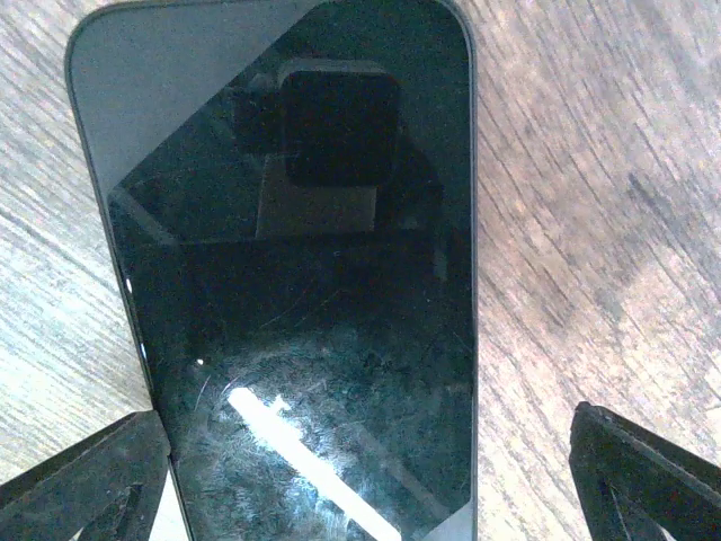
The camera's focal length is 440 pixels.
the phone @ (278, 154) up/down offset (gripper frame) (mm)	up 57
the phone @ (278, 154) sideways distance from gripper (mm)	left 17
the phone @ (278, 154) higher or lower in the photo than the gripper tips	higher
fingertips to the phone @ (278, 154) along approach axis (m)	0.013
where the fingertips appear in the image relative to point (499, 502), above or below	above
